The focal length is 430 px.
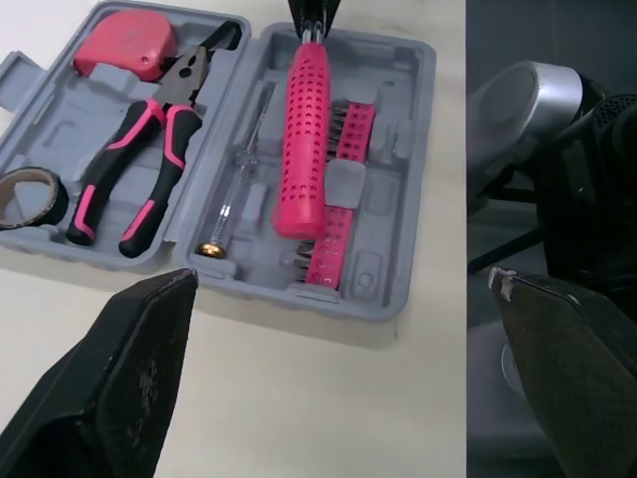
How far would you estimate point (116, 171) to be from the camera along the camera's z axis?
0.25 m

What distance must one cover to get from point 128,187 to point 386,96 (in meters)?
0.17

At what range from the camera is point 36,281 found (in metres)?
0.23

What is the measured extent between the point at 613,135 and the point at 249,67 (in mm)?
240

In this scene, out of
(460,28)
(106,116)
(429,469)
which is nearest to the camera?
(429,469)

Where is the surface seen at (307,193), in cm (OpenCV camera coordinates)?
(-0.4, -2.0, 18.5)

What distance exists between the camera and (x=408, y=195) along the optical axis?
241mm

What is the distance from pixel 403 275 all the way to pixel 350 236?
36 mm

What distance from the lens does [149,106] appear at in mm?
262

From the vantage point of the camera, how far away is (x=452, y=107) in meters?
0.29

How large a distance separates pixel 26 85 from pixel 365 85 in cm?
21.6

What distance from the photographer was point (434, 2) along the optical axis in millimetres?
344

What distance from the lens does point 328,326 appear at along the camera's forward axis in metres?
0.22

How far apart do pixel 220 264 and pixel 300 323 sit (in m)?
0.05

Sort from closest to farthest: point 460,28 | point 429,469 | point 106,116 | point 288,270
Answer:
point 429,469, point 288,270, point 106,116, point 460,28

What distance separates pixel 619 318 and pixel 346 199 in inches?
6.74

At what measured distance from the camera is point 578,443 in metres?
0.07

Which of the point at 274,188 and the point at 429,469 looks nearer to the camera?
the point at 429,469

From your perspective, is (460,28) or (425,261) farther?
(460,28)

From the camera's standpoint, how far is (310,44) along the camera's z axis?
22.0 cm

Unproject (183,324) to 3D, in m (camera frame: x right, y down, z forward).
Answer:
(-0.028, 0.018, 0.089)

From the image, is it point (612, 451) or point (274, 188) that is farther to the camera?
point (274, 188)

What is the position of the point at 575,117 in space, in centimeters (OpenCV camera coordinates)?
(21.9, -10.3, 36.7)
